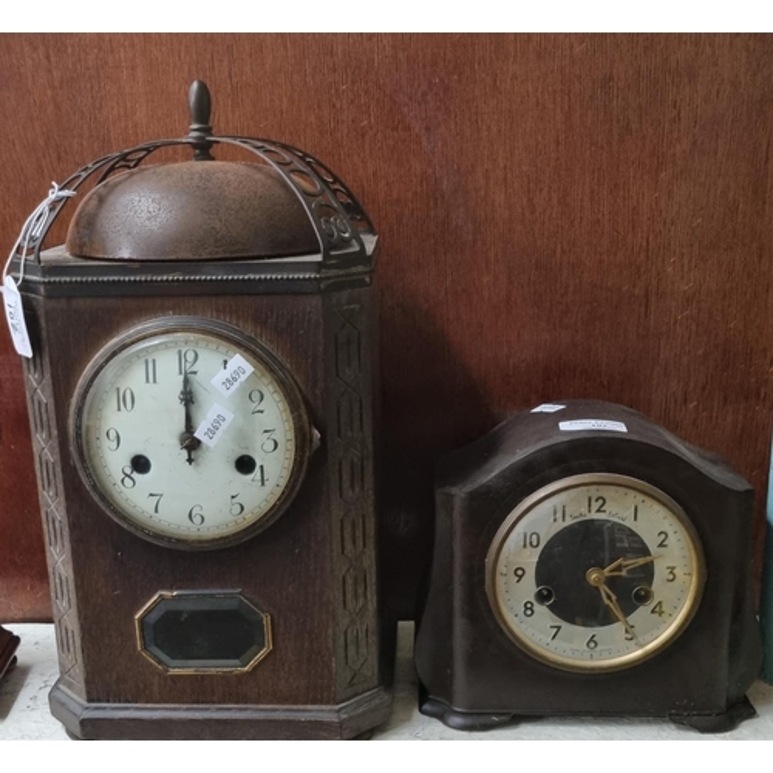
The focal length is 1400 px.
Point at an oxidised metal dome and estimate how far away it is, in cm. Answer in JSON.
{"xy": [212, 207], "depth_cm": 83.9}
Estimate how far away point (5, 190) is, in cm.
99.5
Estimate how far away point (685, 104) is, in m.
0.97
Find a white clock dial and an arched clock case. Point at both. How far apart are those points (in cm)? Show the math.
White clock dial: at (189, 436), depth ≈ 84.9 cm
Arched clock case: at (589, 577), depth ≈ 88.7 cm
Offset across the image ≈ 26.5 cm
Depth offset = 88.7 - 84.9 = 3.8 cm
Total distance = √(offset across the image² + depth offset²) = √(26.5² + 3.8²) = 26.8 cm
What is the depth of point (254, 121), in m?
0.98
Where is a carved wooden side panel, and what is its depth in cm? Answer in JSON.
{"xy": [353, 490], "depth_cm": 88.0}
